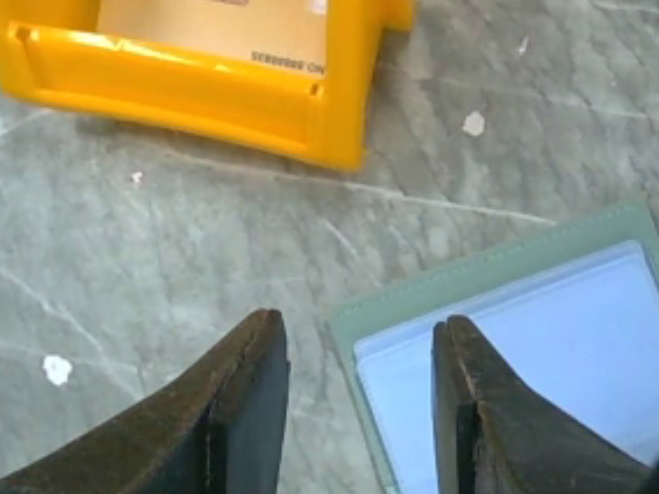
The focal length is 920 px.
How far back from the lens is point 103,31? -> 30.7 centimeters
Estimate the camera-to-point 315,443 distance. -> 29.1 centimeters
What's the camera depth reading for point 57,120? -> 32.2 centimeters
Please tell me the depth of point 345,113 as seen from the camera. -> 25.3 centimeters
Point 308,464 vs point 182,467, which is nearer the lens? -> Point 182,467
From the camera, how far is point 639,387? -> 26.8 centimeters
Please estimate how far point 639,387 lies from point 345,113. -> 11.9 centimeters
